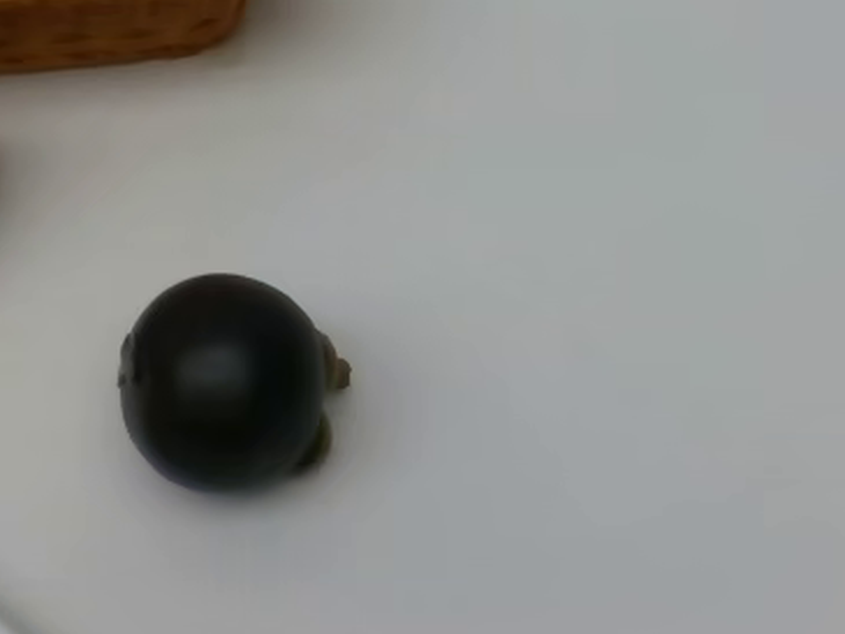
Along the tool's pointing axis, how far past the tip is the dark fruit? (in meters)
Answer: Approximately 0.240 m
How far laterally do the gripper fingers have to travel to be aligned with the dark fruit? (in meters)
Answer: 0.072 m to the left
